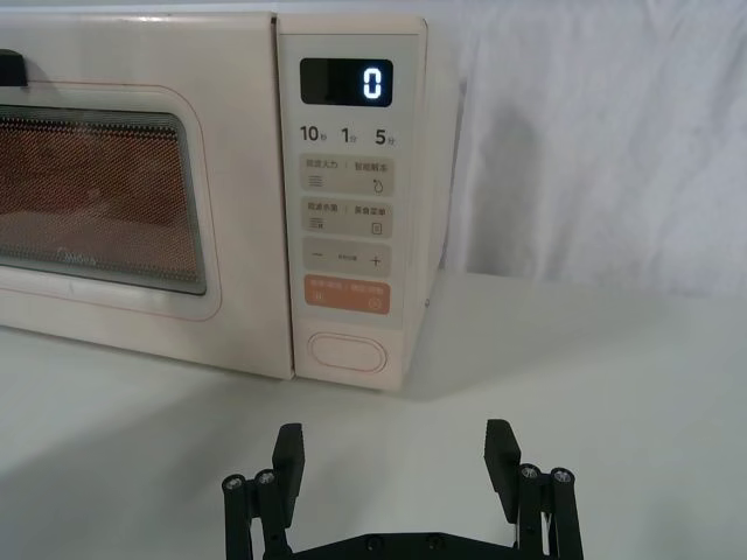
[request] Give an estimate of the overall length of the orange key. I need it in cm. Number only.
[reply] 5.9
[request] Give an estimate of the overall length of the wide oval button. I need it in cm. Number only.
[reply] 5.6
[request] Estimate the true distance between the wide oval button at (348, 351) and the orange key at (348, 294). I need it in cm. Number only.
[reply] 4.5
